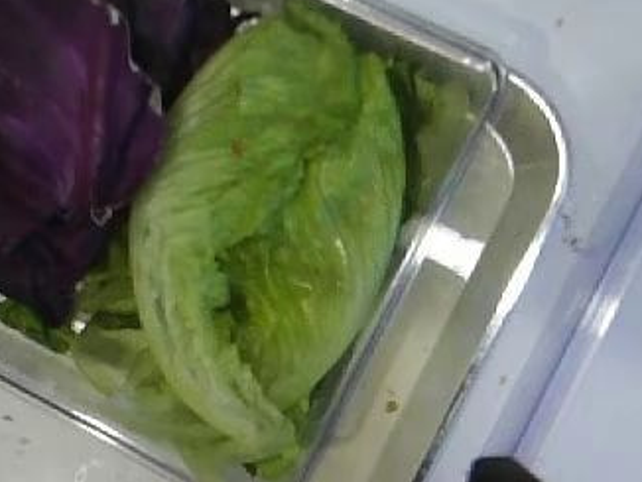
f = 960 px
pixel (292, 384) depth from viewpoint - 10.2 in
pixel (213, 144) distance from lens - 10.2 in
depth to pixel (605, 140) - 11.8 in
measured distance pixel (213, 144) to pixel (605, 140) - 4.7 in
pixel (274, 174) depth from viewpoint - 10.1 in
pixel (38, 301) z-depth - 11.1 in
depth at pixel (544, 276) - 11.7 in
